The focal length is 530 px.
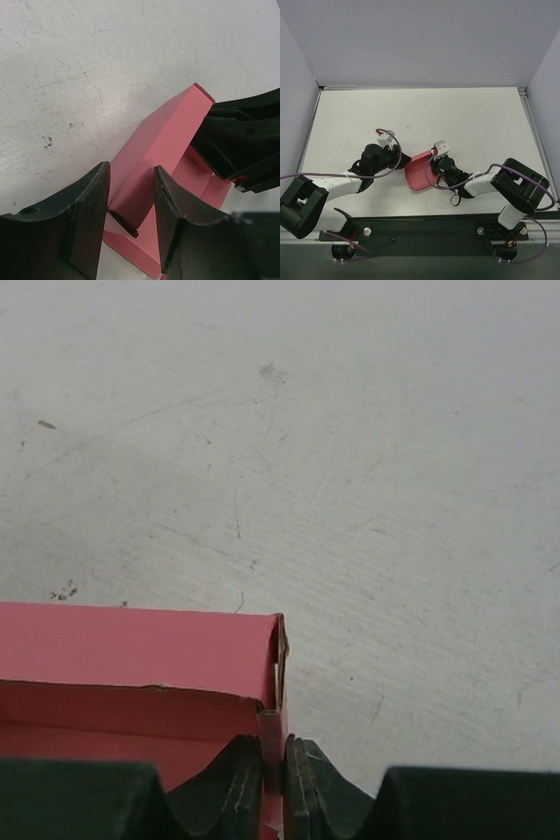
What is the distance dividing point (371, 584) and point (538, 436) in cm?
13.1

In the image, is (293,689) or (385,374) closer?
(293,689)

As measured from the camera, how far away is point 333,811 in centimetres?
7.9

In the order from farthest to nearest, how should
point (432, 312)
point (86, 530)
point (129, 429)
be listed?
point (432, 312) > point (129, 429) > point (86, 530)

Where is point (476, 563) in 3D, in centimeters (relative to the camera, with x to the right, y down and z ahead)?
(8.4, 0.1, 22.6)

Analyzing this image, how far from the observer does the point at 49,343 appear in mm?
329

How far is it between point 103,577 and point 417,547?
0.448 ft

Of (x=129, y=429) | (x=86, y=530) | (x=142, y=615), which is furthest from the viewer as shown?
(x=129, y=429)

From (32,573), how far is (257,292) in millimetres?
248

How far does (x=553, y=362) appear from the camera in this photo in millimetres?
307

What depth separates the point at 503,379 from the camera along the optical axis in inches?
11.74

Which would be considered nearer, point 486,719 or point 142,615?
point 142,615

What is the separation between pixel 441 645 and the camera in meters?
0.205

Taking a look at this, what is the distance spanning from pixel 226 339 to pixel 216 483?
12.4 cm

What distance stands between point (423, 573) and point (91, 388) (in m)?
0.215

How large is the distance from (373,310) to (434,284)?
0.055 metres

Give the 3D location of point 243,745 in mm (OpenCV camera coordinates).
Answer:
(-8, 40, 114)

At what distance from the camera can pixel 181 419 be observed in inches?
11.17

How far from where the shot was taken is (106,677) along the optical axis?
0.110 m

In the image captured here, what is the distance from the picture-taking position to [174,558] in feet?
0.757

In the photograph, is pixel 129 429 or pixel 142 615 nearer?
pixel 142 615

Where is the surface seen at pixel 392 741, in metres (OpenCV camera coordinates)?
(0.039, 0.063, 0.184)

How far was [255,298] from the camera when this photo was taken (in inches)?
13.97
